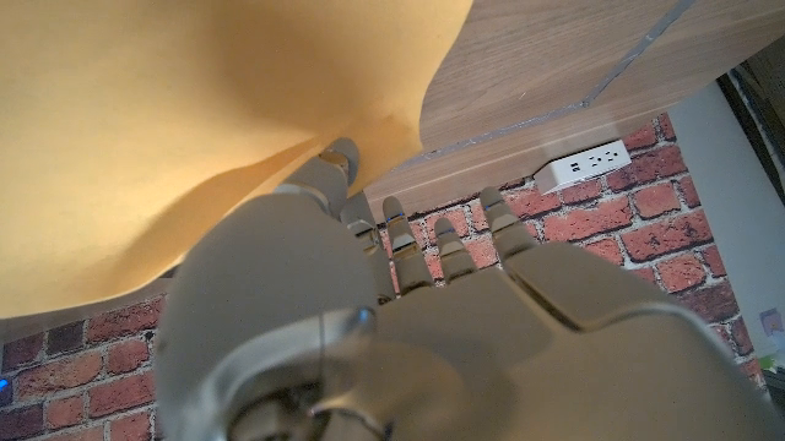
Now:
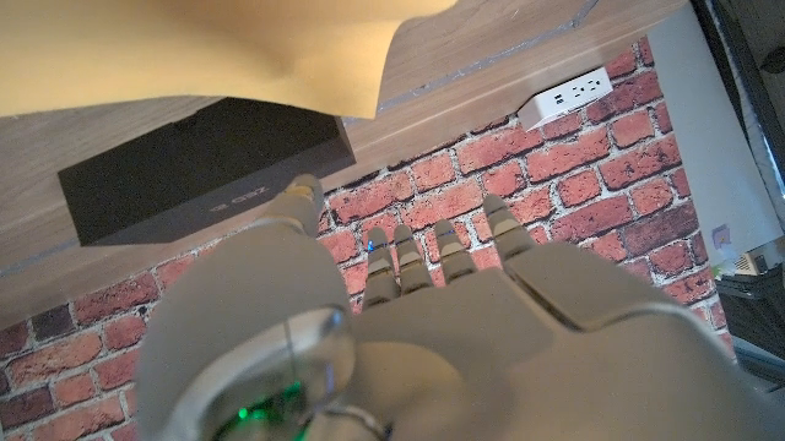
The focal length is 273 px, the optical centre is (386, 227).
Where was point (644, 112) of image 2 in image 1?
[668, 184]
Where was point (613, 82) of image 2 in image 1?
[633, 154]
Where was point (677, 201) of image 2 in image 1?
[711, 280]
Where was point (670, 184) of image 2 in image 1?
[701, 261]
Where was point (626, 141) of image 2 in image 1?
[650, 212]
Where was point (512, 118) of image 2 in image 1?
[528, 180]
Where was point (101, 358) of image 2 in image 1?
[97, 381]
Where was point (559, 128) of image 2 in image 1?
[578, 193]
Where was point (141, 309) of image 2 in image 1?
[148, 334]
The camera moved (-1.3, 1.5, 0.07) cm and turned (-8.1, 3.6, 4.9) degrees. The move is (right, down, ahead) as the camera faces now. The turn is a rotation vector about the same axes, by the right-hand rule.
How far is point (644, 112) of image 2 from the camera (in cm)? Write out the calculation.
Match in image 1: (668, 184)
Lens distortion: small, but non-square pixels can throw off triangulation
Depth by eye ≈ 58.4 cm
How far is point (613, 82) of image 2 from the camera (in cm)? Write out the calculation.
Match in image 1: (633, 154)
Lens distortion: small, but non-square pixels can throw off triangulation
Depth by eye ≈ 58.4 cm
